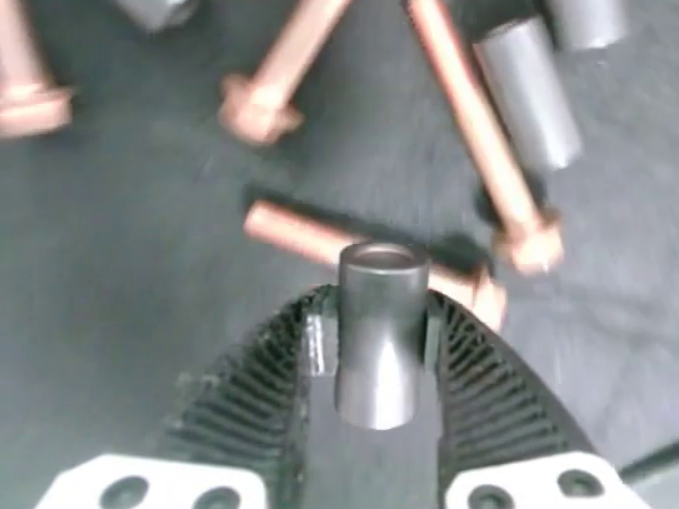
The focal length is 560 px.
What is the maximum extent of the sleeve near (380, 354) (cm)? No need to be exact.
4

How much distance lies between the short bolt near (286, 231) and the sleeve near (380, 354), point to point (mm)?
62

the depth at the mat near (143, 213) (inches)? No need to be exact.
7

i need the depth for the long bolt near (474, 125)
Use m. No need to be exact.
0.15

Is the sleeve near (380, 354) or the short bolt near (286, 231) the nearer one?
sleeve

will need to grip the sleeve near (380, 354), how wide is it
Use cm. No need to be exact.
2

